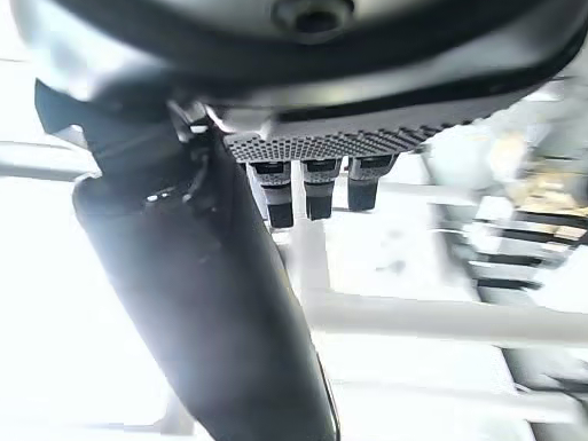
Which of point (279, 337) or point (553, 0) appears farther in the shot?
point (279, 337)

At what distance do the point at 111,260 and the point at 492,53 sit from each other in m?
0.068

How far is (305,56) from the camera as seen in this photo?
0.049 metres

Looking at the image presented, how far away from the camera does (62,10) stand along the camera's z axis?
0.137 ft

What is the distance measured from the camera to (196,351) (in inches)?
2.79

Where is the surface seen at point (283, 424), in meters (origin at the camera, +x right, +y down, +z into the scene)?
(-0.003, 0.053, 0.086)

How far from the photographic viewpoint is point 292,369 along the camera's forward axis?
79 mm

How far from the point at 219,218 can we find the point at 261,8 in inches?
1.30

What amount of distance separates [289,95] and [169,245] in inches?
1.30

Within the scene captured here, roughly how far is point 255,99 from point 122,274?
41 mm

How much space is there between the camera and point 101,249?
0.061 m

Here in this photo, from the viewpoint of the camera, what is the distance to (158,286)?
65 millimetres

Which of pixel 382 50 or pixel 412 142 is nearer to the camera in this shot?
pixel 382 50

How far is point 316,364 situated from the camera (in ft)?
0.303

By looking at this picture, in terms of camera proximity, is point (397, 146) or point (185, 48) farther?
point (397, 146)

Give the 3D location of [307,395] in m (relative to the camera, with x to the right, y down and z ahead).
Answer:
(0.003, 0.044, 0.085)

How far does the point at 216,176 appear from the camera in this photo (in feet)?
0.201

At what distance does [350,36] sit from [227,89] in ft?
0.060

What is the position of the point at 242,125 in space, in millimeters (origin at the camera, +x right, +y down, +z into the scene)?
(-9, -16, 61)

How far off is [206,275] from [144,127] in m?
0.028

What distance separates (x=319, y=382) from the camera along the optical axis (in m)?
0.091
